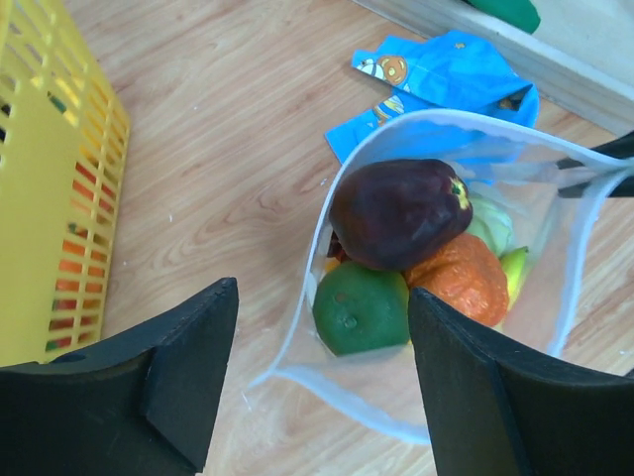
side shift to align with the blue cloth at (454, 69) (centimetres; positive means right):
12.7
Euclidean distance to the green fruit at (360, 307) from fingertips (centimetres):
11.7
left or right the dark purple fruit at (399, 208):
right
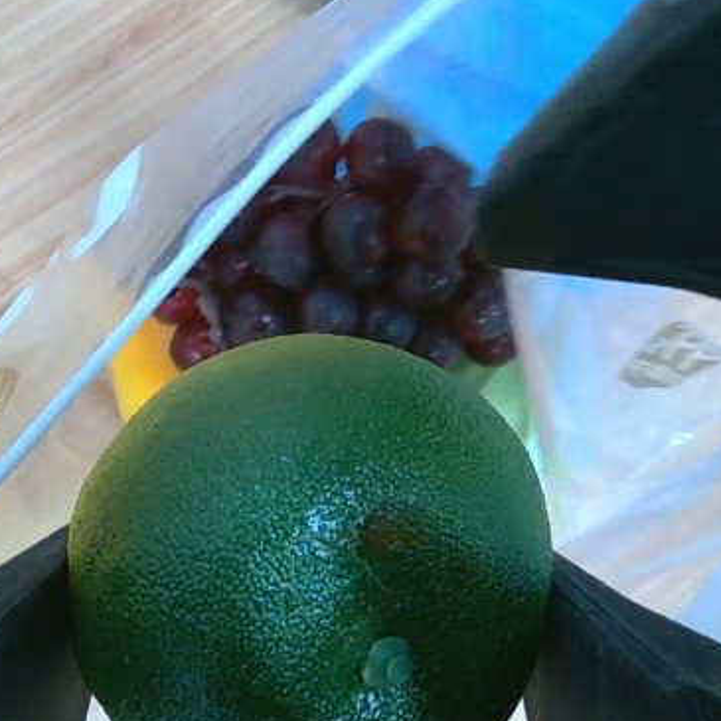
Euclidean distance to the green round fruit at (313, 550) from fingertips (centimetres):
5.3
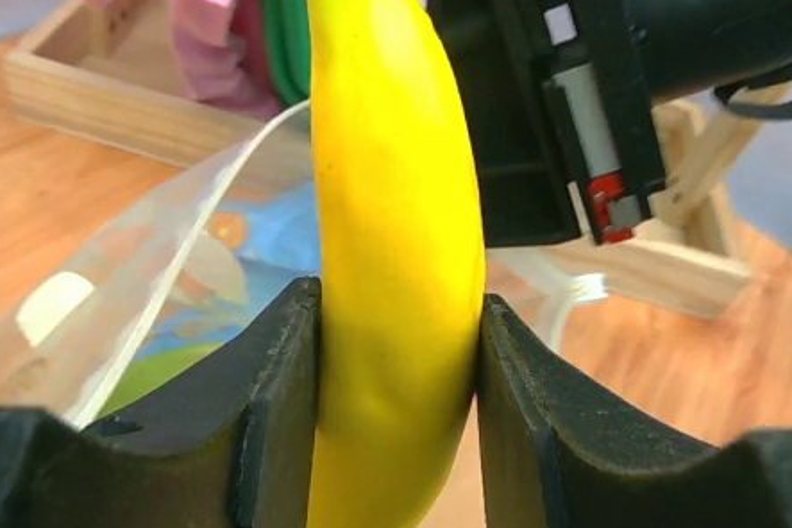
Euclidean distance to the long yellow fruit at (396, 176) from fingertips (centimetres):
4.5
